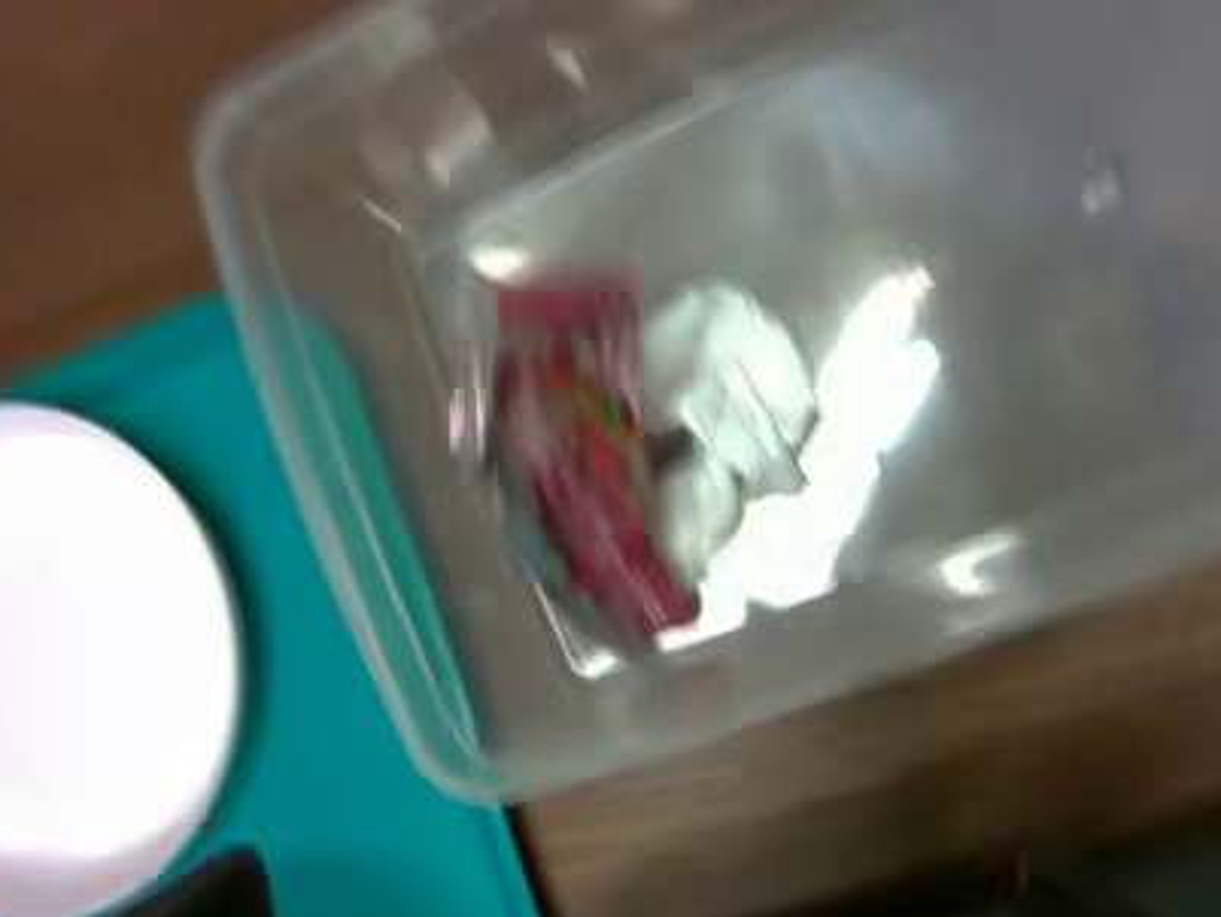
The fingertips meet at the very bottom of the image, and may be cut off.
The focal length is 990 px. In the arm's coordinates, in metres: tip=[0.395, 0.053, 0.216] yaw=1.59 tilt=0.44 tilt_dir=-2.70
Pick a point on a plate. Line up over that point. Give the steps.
Plate: at (19, 627)
Where the gripper would land: (770, 633)
Error right in the image: about -0.278 m
Error up in the image: about -0.007 m
Image right, in the arm's axes = (cos(yaw), sin(yaw)) = (cos(1.59), sin(1.59)) = (-0.019, 1.000)
Image up, in the arm's axes = (-sin(yaw), cos(yaw)) = (-1.000, -0.019)
Move = error right * image right + error up * image up = -0.278 * (-0.019, 1.000) + (-0.007) * (-1.000, -0.019) = (0.012, -0.278) m
Target = tip + move = (0.395, 0.053) + (0.012, -0.278) = (0.407, -0.225) m
Distance to move = sqrt(0.012^2 + (-0.278)^2) = 0.278 m
Lined up to begin with (within 0.02 m)? 0.278 >= 0.02, so no
